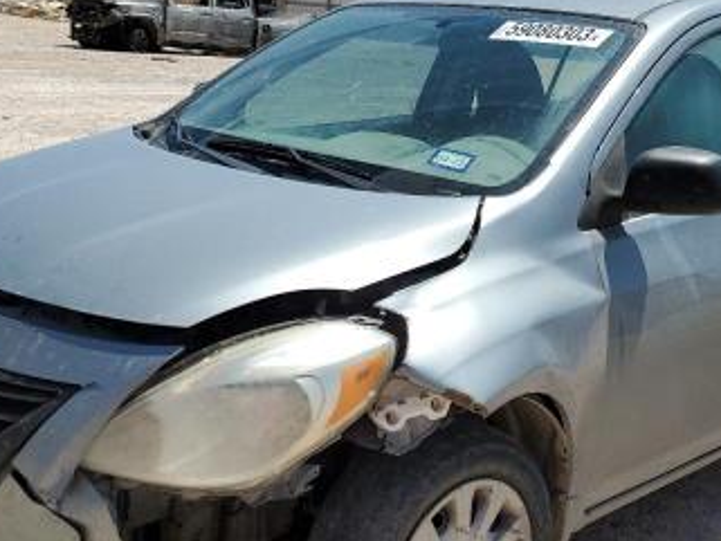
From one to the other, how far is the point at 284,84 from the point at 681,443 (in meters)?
1.65

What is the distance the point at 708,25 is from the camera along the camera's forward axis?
354 cm

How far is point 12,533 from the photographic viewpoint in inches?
94.9

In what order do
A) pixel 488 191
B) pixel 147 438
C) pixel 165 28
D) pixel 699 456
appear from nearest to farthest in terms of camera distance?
pixel 147 438, pixel 488 191, pixel 699 456, pixel 165 28

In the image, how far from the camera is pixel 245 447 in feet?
7.55

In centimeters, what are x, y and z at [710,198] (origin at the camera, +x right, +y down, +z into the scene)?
(86, -18, 294)

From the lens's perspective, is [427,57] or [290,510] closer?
[290,510]

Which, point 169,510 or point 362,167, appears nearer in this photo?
point 169,510

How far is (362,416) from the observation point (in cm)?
248

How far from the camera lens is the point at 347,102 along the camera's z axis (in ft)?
12.1

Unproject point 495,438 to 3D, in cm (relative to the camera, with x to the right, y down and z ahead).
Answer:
(31, 38, 271)

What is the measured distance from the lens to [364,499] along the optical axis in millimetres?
2494

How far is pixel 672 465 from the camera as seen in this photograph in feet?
11.2

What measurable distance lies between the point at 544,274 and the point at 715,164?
512mm

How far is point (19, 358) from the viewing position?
244cm

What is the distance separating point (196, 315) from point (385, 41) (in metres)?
1.76

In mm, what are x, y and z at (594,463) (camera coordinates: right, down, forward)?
(600, 495, 3060)

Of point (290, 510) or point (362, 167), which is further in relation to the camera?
point (362, 167)

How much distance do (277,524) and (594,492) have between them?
3.16 ft

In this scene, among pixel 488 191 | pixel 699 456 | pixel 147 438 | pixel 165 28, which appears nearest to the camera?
pixel 147 438

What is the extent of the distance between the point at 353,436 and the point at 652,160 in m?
1.06

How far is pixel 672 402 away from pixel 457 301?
932mm

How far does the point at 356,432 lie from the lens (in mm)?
2535
